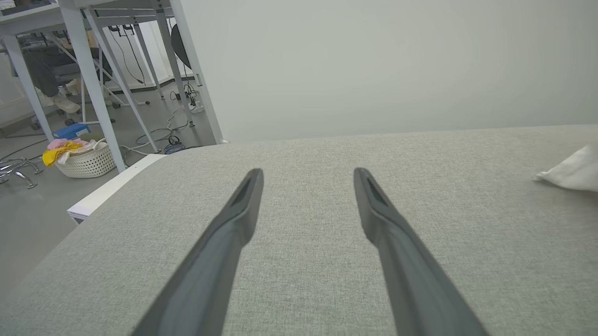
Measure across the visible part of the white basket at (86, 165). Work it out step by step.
True size ≈ 12.9 cm
Opposite edges: (81, 153), (92, 177)
Size in pixels = √((92 − 81)² + (177 − 153)²) = 26 px
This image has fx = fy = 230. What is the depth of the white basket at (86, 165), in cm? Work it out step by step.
Distance = focal length × true size ÷ size in pixels = 230 × 12.9 ÷ 26 = 114.1 cm
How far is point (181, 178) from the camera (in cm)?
36.4
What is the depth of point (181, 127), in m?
1.604
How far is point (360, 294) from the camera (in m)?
0.183
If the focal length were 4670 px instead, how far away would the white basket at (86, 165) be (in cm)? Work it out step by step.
Distance = focal length × true size ÷ size in pixels = 4670 × 12.9 ÷ 26 = 2317.0 cm
